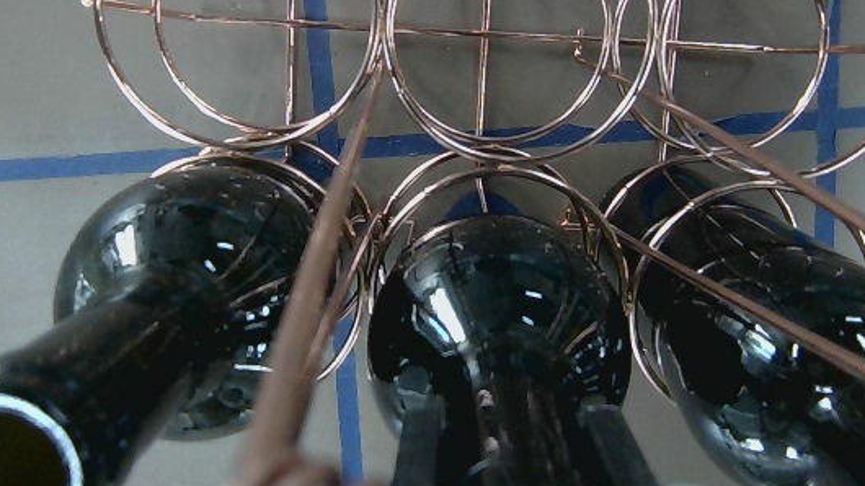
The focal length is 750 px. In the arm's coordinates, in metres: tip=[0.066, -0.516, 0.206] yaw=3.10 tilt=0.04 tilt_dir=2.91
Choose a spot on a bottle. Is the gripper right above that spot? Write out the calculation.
Bottle: pixel (175, 281)
Where the gripper would land: (466, 256)
Offset right in the picture: about -0.071 m
Offset up in the picture: about 0.037 m, ignoring height (the point only appears below the landing spot because of the viewpoint)
Picture right, in the arm's axes = (cos(yaw), sin(yaw)) = (cos(3.10), sin(3.10)) = (-0.999, 0.042)
Picture up, in the arm's axes = (-sin(yaw), cos(yaw)) = (-0.042, -0.999)
Move = offset right * picture right + offset up * picture up = -0.071 * (-0.999, 0.042) + 0.037 * (-0.042, -0.999) = (0.069, -0.040) m
Goal = tip + move = (0.066, -0.516) + (0.069, -0.040) = (0.135, -0.556) m
Length of the move = sqrt(0.069^2 + (-0.040)^2) = 0.080 m
Lined up (within 0.02 m)? 0.080 >= 0.02, so no
